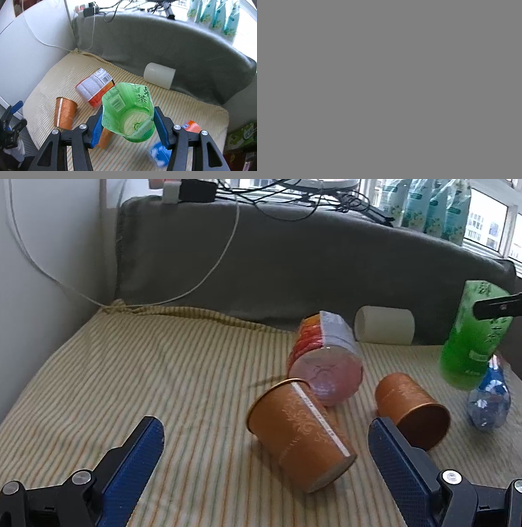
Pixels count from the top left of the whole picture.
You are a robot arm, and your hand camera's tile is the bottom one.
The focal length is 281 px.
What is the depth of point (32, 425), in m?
0.219
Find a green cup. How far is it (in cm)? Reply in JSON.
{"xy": [476, 331], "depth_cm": 22.2}
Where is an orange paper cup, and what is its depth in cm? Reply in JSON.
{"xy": [301, 440], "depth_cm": 20.3}
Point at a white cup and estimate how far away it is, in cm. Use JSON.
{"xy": [385, 324], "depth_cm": 45.1}
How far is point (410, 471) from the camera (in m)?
0.072
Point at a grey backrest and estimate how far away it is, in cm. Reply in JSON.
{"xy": [317, 258], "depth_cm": 45.5}
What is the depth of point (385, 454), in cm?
9.1
